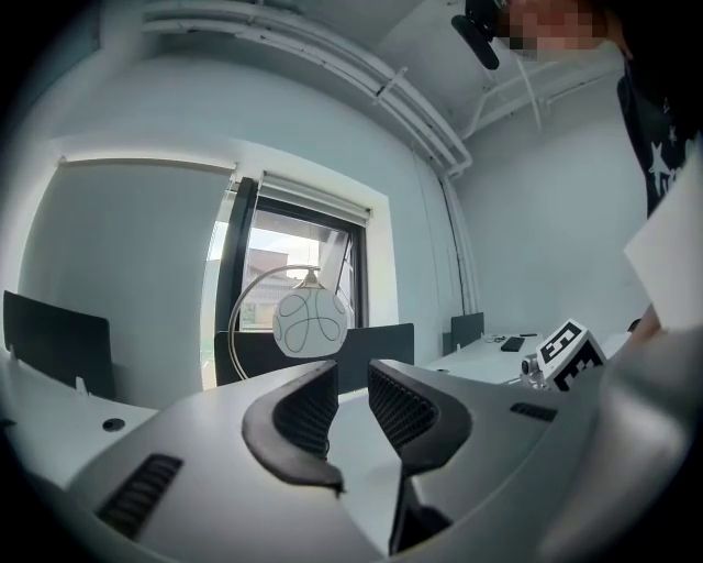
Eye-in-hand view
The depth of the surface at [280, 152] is 59.7 cm.
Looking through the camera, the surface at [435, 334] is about 103.6 cm away.
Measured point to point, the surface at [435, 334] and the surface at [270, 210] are 129.1 cm apart.
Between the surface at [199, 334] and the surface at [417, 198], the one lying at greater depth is the surface at [417, 198].
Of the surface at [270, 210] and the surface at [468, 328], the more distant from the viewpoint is the surface at [468, 328].
